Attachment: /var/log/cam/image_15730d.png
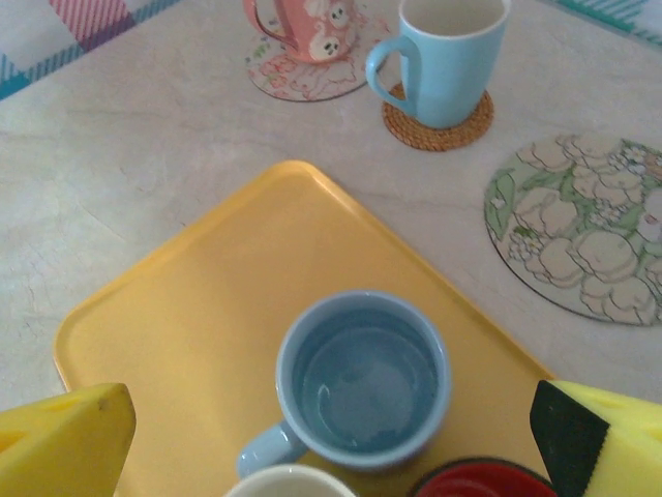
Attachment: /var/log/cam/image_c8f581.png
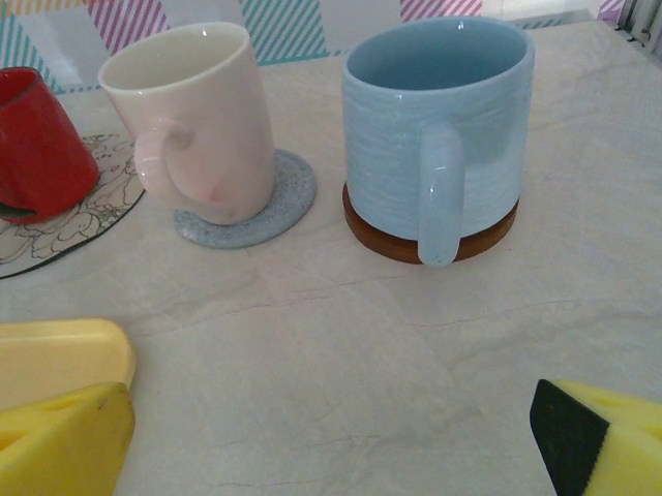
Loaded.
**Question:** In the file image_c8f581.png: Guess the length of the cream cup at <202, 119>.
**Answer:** 11.8 centimeters, roughly.

